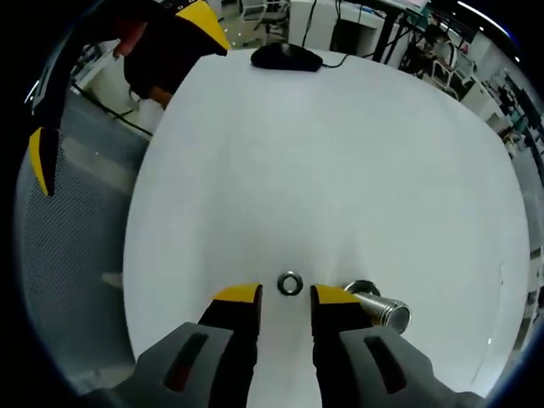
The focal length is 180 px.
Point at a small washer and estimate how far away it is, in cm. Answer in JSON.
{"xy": [287, 275], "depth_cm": 13.1}
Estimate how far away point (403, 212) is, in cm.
14.6
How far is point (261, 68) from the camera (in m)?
0.22
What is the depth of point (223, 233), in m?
0.14
